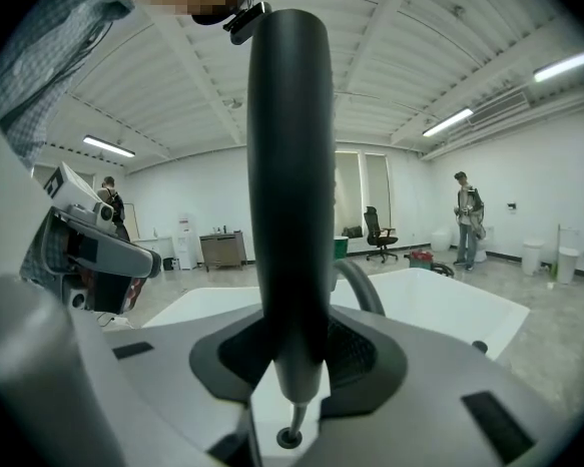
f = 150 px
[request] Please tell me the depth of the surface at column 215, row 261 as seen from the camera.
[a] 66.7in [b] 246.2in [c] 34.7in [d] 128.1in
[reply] d
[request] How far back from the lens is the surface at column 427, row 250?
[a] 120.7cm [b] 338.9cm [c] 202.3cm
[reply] b
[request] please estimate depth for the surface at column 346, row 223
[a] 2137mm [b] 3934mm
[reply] b
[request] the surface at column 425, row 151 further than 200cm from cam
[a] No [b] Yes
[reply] b
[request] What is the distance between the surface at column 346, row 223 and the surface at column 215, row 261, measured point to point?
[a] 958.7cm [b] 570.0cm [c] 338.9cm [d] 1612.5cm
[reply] c
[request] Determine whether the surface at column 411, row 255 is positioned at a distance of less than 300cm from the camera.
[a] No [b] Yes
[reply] b
